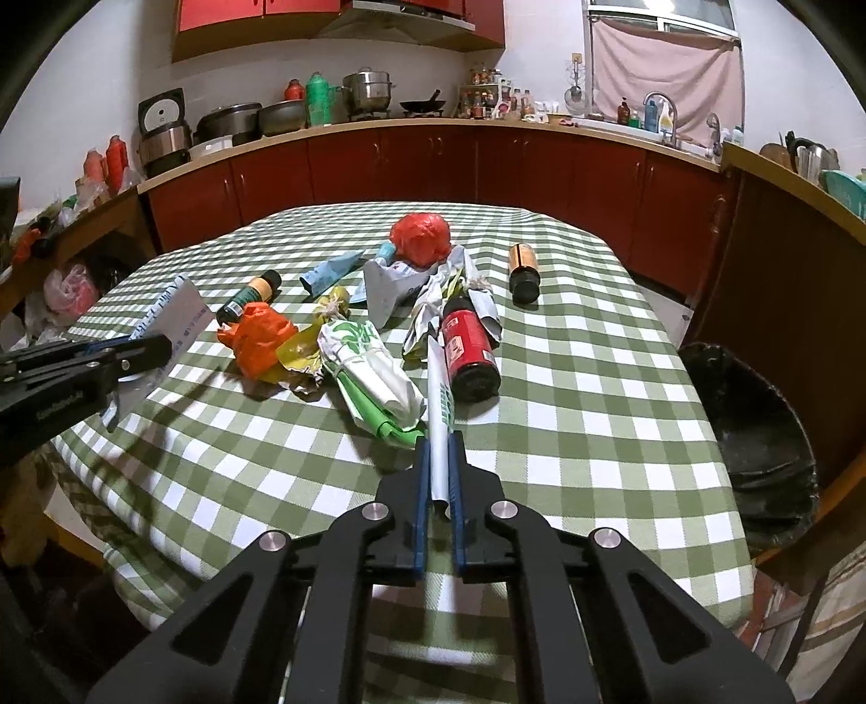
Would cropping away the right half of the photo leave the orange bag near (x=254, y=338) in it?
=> yes
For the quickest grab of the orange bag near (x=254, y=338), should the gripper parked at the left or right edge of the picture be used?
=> left
